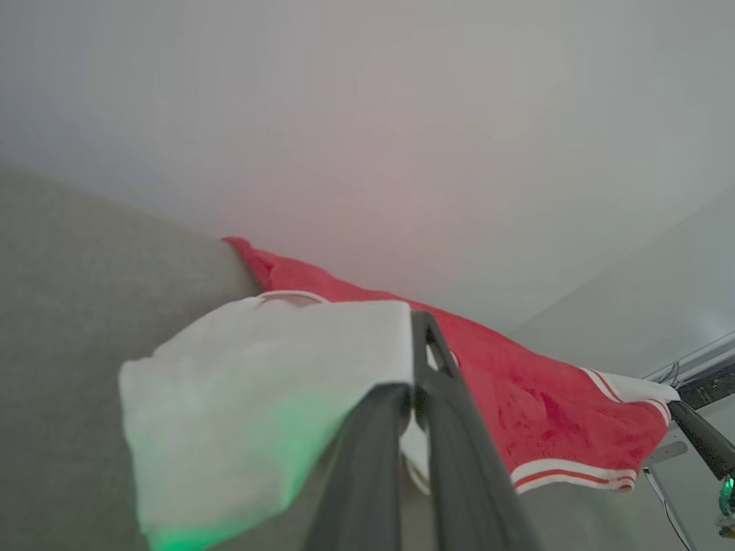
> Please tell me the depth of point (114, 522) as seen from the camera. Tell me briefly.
Estimated at 15.0 centimeters.
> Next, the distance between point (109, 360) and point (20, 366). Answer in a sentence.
My estimate is 3.1 centimeters.
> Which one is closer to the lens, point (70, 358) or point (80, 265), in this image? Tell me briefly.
Point (70, 358), it seems.
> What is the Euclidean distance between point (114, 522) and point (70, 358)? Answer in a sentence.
My estimate is 7.1 centimeters.
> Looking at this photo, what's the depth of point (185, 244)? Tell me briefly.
Roughly 25.8 centimeters.
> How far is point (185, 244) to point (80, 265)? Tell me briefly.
approx 6.1 centimeters
